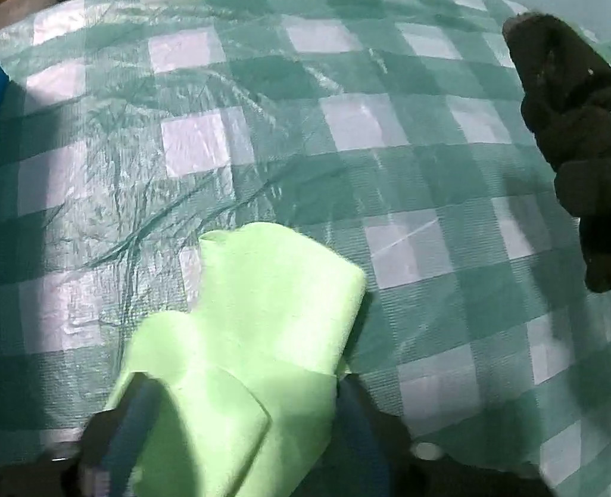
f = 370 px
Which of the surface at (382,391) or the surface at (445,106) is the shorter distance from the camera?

The surface at (382,391)

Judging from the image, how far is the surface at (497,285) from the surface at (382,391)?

7.0cm

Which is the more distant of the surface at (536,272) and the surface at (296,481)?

The surface at (536,272)

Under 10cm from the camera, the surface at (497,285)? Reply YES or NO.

NO

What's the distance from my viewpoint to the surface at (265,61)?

15.8cm

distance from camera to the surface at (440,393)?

12.8cm

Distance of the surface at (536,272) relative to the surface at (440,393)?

7.7cm

